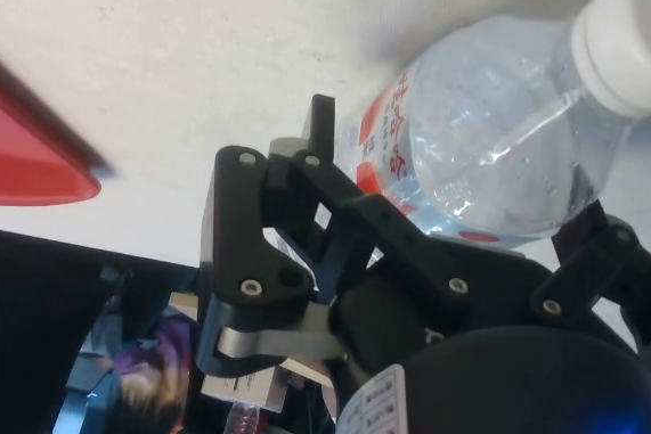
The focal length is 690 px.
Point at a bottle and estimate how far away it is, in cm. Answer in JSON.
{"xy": [495, 138], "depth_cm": 18.8}
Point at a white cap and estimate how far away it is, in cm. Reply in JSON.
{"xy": [648, 42], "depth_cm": 15.1}
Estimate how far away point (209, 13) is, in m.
0.252
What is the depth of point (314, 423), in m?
4.289
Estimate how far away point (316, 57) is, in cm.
26.3
